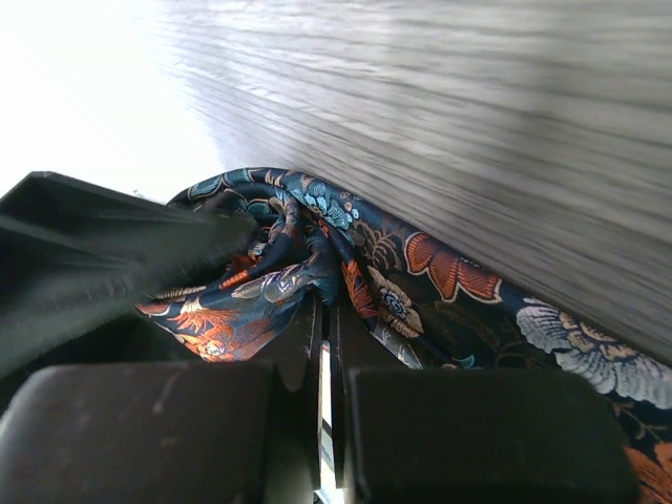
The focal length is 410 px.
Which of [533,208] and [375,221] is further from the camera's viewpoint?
[375,221]

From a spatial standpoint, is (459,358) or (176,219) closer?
(459,358)

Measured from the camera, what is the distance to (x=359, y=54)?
0.288 ft

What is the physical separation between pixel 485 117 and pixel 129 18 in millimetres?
225

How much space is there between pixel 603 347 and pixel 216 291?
0.358 feet

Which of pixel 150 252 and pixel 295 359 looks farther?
pixel 150 252

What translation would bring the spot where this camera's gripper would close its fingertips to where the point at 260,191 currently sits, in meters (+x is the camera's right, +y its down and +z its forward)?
(-0.025, -0.040, 0.001)

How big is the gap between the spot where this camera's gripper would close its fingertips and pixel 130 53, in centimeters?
21.7

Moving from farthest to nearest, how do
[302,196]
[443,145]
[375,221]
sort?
[302,196] → [375,221] → [443,145]

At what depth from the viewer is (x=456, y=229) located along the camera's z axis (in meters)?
0.090

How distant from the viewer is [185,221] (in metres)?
0.136

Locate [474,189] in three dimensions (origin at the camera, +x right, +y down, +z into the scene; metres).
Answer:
(0.027, -0.012, 0.080)

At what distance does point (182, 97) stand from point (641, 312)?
215mm

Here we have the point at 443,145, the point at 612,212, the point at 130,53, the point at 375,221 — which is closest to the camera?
the point at 612,212

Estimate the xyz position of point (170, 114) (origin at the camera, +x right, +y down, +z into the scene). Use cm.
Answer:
(-10.3, -8.4, 25.2)

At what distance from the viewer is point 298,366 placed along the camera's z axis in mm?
81

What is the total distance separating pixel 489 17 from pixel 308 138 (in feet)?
0.234

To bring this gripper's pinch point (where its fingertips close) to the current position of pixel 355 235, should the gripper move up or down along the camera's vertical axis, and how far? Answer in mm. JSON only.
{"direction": "up", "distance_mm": 23}

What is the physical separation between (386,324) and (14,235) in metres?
0.120

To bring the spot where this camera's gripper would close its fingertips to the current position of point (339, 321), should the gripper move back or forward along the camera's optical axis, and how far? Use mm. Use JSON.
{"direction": "back", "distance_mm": 37}

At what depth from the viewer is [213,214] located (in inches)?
5.51

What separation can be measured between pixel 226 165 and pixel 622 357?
185mm

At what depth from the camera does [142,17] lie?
0.654 ft

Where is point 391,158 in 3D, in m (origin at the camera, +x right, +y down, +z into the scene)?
(0.013, -0.022, 0.097)

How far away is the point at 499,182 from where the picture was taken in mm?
74

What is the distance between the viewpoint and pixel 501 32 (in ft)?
0.198

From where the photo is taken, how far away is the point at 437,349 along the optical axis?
105 millimetres
